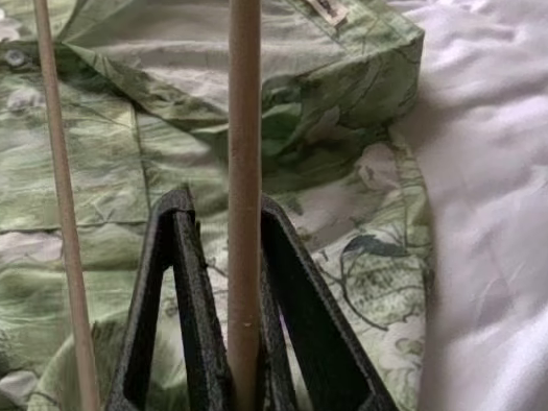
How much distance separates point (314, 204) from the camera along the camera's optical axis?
0.39m

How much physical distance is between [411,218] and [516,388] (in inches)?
3.93

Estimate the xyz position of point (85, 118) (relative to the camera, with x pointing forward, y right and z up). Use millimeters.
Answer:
(417, -121, 56)

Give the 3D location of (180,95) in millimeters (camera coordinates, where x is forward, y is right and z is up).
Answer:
(435, -62, 71)

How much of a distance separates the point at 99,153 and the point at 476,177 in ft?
0.73

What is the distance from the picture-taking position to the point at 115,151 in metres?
0.40

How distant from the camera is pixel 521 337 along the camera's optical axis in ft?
1.15

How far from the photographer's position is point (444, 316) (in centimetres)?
35.2

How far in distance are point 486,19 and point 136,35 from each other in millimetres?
260

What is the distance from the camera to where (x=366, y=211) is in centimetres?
38.4

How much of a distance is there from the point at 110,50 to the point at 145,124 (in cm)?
7.6

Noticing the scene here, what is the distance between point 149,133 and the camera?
1.368 ft

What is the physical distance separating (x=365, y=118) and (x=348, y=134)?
14mm

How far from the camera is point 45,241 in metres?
0.35

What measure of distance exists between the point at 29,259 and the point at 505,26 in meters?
0.38

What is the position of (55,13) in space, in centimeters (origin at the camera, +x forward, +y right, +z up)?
(49.7, -16.7, 14.7)

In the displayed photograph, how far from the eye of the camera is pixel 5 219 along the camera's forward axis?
362 mm

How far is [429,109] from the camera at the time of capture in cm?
45.5
